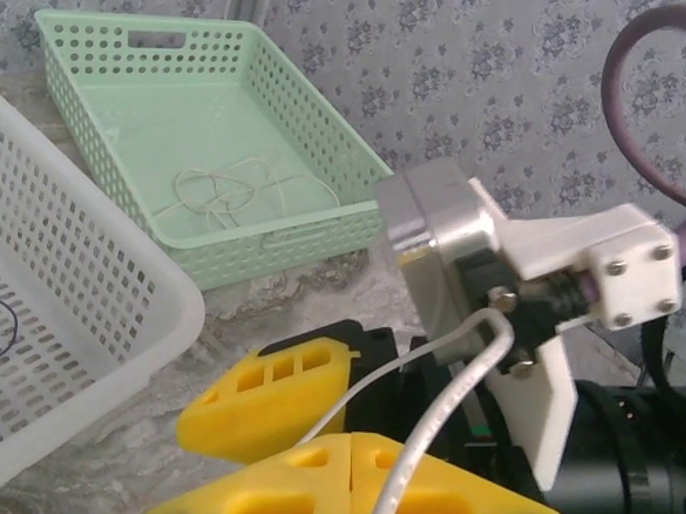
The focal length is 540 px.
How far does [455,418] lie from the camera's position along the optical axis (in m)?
0.154

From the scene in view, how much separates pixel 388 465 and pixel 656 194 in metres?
0.622

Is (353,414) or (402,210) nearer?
(402,210)

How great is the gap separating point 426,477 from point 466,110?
2.177ft

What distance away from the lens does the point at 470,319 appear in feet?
0.397

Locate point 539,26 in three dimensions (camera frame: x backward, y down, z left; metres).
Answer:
(-0.596, -0.255, -0.218)

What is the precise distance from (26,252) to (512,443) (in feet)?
1.248

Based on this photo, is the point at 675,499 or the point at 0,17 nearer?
the point at 675,499

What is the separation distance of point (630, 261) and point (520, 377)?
0.040 metres

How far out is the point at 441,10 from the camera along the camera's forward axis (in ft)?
2.141

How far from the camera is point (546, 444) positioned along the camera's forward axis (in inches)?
5.46

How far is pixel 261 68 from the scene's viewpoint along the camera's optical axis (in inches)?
26.46

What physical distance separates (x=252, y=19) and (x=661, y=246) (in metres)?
0.811

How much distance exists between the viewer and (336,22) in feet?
2.439

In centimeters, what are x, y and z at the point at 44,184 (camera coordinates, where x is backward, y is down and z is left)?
(-37.0, -5.0, 20.6)

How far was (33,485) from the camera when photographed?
12.62 inches

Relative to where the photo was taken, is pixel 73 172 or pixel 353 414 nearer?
pixel 353 414

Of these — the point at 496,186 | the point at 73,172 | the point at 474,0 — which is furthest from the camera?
the point at 496,186

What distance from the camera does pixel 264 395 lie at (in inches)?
7.01

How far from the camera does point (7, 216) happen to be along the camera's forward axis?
0.400 metres

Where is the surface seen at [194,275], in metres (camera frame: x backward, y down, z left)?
(-0.432, 0.015, 0.119)

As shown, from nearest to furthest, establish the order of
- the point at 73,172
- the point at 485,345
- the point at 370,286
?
the point at 485,345 → the point at 73,172 → the point at 370,286

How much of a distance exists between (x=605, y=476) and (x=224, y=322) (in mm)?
347
